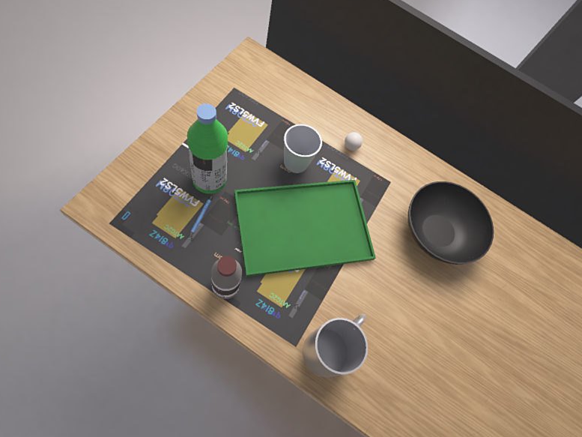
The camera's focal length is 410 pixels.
Please report the distance between the lens and the pen at (201,216). Answer in cm. Roughly is fine. It's about 79 cm away.
Which one is more distant from the lens: the bottle at (207,151) or the ball at (353,141)? The ball sits farther back.
How far does the bottle at (207,151) sit from the ball at (353,141) (cm)? Roughly is fine. Somewhere around 35 cm.
Could you work out the distance between the pen at (201,216) and the spot at pixel (246,275) (cm)? Roughly is fine. That's roughly 15 cm.
